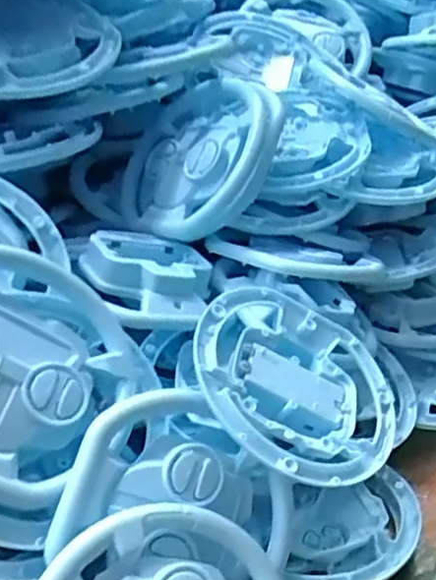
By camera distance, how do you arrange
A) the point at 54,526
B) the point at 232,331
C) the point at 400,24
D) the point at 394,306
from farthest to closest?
the point at 400,24, the point at 394,306, the point at 232,331, the point at 54,526

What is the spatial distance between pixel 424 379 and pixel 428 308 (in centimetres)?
4.8

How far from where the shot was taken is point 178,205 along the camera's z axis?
1.207 feet

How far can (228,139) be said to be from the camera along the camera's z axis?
369 mm

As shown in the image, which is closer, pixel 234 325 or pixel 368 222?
pixel 234 325

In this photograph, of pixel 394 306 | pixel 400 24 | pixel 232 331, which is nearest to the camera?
pixel 232 331

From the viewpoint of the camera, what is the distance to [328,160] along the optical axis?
38.7cm

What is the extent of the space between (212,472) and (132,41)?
0.963 feet

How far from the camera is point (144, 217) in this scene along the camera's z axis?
382 millimetres

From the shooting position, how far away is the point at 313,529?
11.88 inches

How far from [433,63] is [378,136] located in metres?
0.11

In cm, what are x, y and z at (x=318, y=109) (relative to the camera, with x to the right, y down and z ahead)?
(6.5, -11.1, 41.6)

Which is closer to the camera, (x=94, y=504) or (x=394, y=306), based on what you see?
(x=94, y=504)

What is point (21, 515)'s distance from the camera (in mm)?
236

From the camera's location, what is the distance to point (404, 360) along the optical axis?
15.95 inches

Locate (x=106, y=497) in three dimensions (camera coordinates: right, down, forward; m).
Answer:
(-0.043, 0.081, 0.243)

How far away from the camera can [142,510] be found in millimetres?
239

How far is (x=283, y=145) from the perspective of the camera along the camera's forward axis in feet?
1.33

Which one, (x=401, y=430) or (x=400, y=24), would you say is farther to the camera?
(x=400, y=24)

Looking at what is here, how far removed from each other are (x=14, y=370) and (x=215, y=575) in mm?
113

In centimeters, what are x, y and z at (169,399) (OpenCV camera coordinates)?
(-2.0, 4.6, 26.3)

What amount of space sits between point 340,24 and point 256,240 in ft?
0.80

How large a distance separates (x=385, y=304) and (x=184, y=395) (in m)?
0.19
